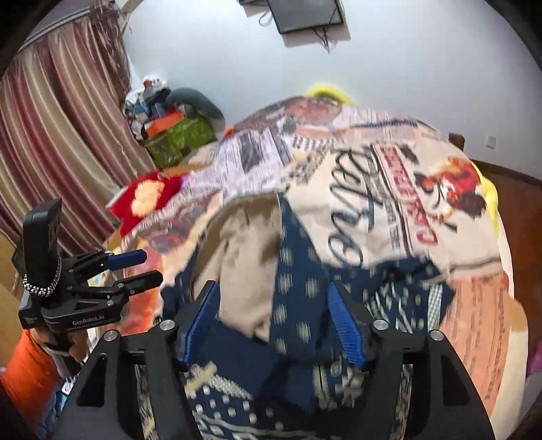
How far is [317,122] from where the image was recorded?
55.0 cm

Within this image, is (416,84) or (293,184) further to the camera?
(416,84)

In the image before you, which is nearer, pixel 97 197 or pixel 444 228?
pixel 444 228

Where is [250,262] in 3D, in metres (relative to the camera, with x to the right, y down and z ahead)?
(-0.024, 0.036, 0.222)

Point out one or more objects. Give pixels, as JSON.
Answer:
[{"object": "curtain", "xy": [58, 142]}]

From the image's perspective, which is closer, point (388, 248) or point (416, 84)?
point (388, 248)

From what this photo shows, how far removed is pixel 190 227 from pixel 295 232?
331 millimetres

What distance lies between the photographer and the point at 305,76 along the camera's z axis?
108.2cm

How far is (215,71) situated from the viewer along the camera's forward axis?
121.0cm

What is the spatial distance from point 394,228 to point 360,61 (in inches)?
48.58

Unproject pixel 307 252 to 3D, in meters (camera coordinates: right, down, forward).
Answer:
(0.031, 0.022, 0.185)

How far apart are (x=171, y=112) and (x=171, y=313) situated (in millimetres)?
1540

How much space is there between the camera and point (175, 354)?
0.061 m

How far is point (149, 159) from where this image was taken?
5.043 ft

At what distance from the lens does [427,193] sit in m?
0.286

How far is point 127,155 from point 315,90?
158.3 cm

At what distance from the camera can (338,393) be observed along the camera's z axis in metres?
0.125

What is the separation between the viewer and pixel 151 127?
1.221 meters
